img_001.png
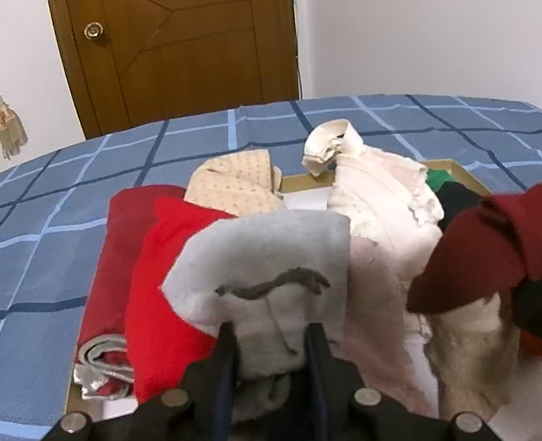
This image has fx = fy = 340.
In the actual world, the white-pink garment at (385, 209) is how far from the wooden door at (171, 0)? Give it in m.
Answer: 1.139 metres.
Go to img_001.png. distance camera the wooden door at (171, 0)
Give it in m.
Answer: 0.937 metres.
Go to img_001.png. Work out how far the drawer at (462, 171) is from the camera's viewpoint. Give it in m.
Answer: 0.263 metres.
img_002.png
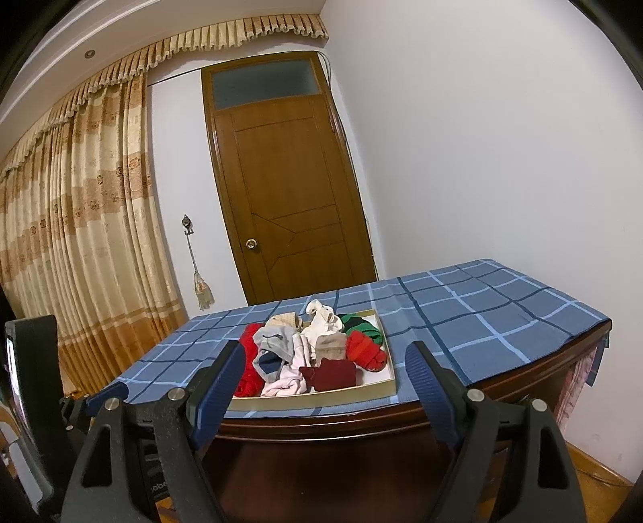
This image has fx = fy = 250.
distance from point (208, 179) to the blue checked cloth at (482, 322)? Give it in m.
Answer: 1.521 metres.
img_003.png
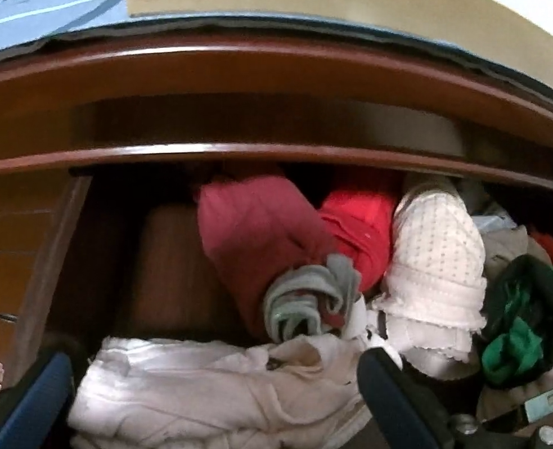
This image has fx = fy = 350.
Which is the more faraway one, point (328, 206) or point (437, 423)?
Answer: Point (328, 206).
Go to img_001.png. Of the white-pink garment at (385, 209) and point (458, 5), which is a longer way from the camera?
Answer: Point (458, 5).
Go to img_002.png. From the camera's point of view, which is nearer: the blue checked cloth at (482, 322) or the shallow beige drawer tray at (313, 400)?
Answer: The shallow beige drawer tray.
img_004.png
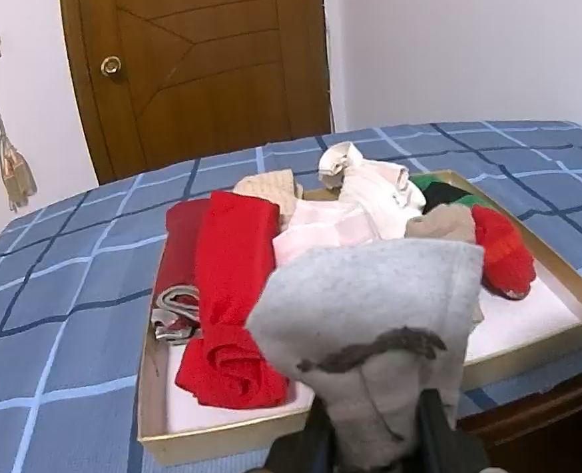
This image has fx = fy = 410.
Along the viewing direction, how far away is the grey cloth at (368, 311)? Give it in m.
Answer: 0.105 metres.
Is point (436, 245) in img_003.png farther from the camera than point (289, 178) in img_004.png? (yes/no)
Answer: No.
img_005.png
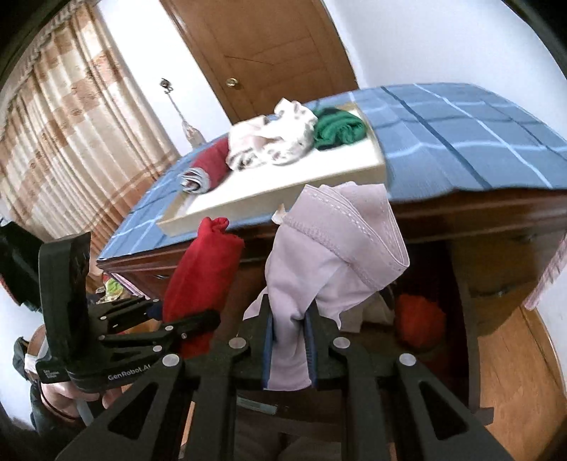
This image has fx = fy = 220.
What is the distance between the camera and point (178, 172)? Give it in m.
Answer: 0.597 metres.
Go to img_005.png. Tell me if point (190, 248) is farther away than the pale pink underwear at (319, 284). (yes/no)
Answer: Yes.
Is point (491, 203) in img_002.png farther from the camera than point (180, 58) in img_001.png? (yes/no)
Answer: No.
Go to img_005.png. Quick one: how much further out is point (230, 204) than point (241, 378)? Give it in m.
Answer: 0.162 metres.
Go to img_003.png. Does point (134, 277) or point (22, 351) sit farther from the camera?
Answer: Point (134, 277).
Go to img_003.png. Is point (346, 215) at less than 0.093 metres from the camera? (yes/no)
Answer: No.
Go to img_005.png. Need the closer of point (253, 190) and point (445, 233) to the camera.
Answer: Point (445, 233).
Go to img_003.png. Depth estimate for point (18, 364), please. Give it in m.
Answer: 0.084 metres.
